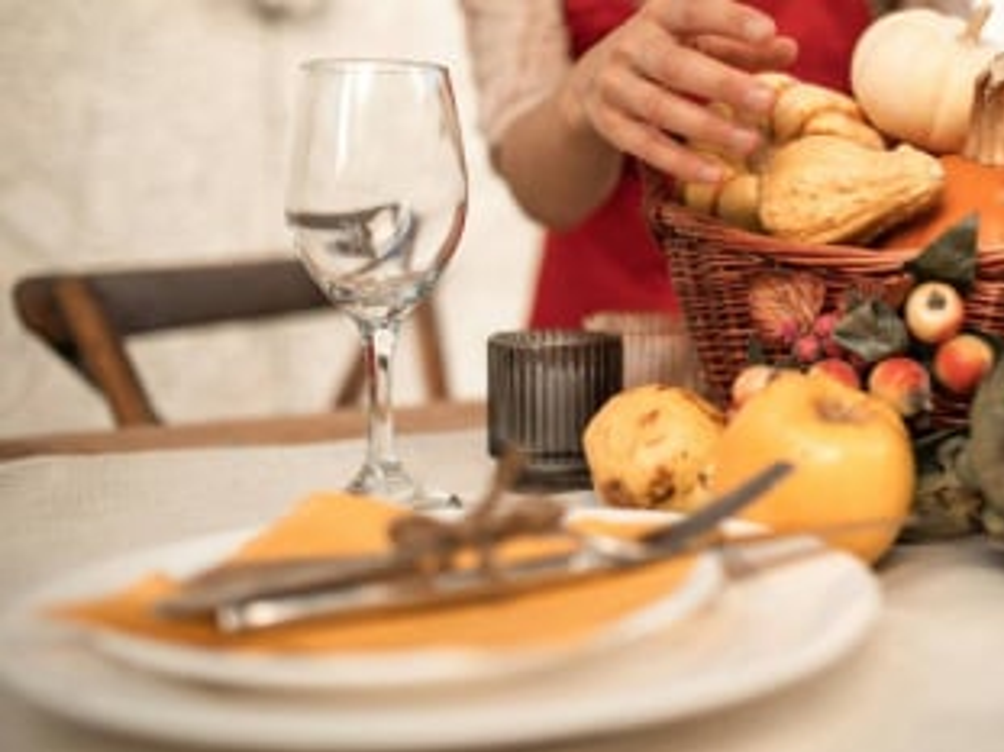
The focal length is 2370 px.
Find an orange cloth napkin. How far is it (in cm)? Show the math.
Pixel: (389, 630)
Edges: (53, 611), (660, 598)
Apparent size = √((660 − 53)² + (611 − 598)²) = 607 px
Real size ≈ 20.1 cm
Depth = focal length × real size / apparent size = 2370 × 20.1 / 607 = 78.5 cm
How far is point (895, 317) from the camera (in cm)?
104.9
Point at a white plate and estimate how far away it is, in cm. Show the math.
Pixel: (369, 660)
Edges: (85, 634), (718, 589)
Apparent size = √((718 − 85)² + (634 − 589)²) = 635 px
Real size ≈ 19.7 cm
Depth = focal length × real size / apparent size = 2370 × 19.7 / 635 = 73.5 cm
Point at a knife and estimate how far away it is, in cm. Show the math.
Pixel: (521, 579)
Edges: (217, 618), (902, 521)
Apparent size = √((902 − 217)² + (618 − 521)²) = 692 px
Real size ≈ 23.0 cm
Depth = focal length × real size / apparent size = 2370 × 23.0 / 692 = 78.8 cm
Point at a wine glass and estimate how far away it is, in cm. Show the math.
Pixel: (379, 221)
Edges: (372, 62), (389, 498)
Apparent size = √((389 − 372)² + (498 − 62)²) = 436 px
Real size ≈ 20.1 cm
Depth = focal length × real size / apparent size = 2370 × 20.1 / 436 = 109.3 cm
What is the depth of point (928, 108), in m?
1.149
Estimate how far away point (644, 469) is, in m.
1.033
